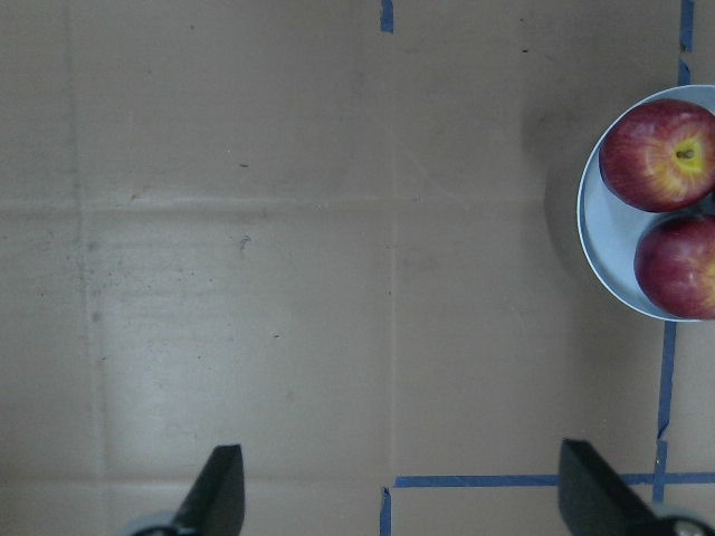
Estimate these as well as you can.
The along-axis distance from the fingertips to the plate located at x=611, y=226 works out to 26.3 centimeters.
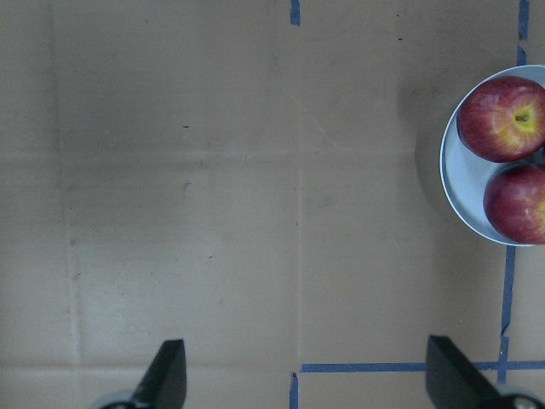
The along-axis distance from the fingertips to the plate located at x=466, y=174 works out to 26.3 centimeters.
